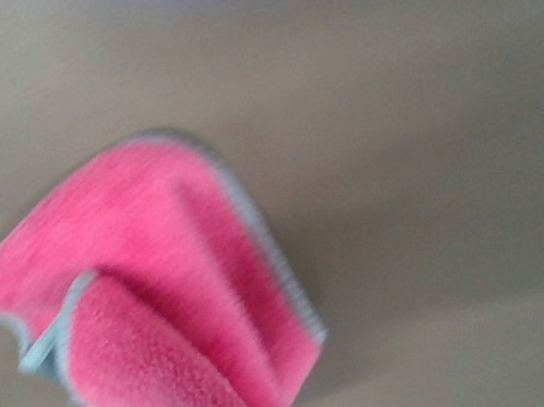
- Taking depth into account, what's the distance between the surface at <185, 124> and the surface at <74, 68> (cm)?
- 3.7 centimeters
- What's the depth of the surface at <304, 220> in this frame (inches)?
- 8.1 inches
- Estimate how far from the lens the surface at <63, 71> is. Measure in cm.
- 17.4 centimeters
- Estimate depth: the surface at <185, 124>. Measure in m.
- 0.186 meters
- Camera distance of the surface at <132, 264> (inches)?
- 7.0 inches
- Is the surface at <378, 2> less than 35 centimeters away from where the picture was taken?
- yes
